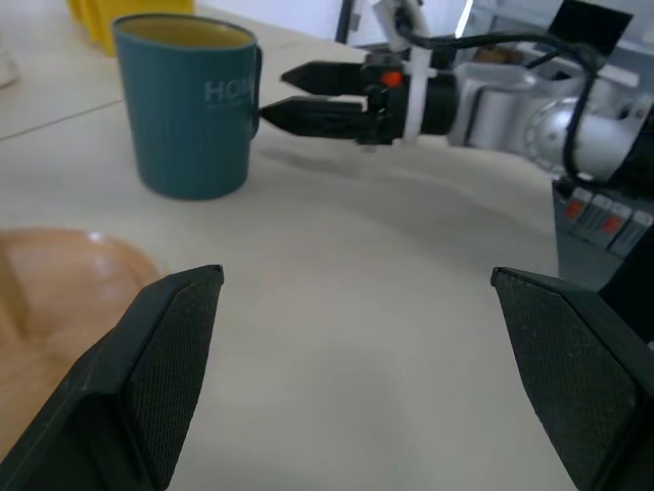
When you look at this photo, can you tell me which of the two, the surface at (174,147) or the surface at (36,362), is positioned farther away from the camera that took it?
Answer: surface at (174,147)
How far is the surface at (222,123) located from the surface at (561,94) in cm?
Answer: 23
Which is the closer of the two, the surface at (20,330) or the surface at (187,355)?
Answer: surface at (187,355)
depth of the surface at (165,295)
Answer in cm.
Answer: 8
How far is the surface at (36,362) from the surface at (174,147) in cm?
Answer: 14
